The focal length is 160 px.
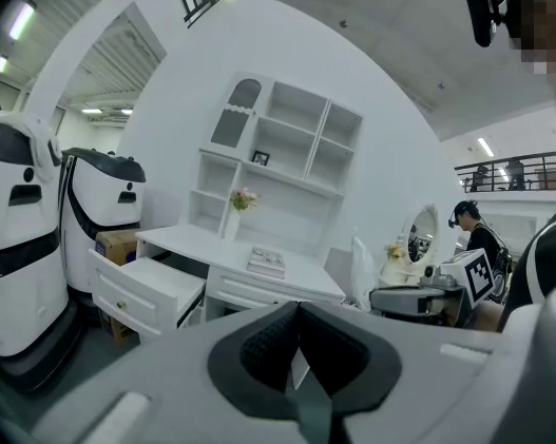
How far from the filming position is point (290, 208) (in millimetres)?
1275

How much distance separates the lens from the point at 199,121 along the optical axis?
4.001 ft

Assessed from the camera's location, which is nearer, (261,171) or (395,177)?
(261,171)

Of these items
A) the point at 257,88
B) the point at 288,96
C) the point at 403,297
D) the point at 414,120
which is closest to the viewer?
the point at 403,297

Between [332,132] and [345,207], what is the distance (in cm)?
70.7

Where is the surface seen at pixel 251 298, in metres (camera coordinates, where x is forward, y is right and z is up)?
(0.656, -0.121, -0.336)

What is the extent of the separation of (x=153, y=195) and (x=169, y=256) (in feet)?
2.274

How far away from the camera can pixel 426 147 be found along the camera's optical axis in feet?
4.169

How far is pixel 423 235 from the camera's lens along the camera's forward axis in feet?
4.457

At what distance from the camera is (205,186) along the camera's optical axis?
1189 millimetres

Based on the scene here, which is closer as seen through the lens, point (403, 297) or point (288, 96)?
point (403, 297)

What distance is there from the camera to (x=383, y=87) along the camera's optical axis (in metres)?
1.209

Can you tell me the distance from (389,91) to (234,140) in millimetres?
1781

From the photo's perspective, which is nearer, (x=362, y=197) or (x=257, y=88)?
(x=257, y=88)

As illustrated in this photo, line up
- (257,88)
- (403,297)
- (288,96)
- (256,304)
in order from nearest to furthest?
(403,297)
(256,304)
(257,88)
(288,96)

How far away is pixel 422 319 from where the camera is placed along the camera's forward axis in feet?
0.448

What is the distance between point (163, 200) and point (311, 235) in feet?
4.341

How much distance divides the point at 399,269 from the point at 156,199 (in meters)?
2.322

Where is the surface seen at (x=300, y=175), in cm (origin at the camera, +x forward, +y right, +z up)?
(124.1, 17.3, 37.5)

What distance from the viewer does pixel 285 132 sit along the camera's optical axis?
1.086m

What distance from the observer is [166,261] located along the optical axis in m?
0.900

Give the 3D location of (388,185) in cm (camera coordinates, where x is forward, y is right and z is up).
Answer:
(127.6, 104.1, 36.2)

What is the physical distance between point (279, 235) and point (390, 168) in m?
1.245
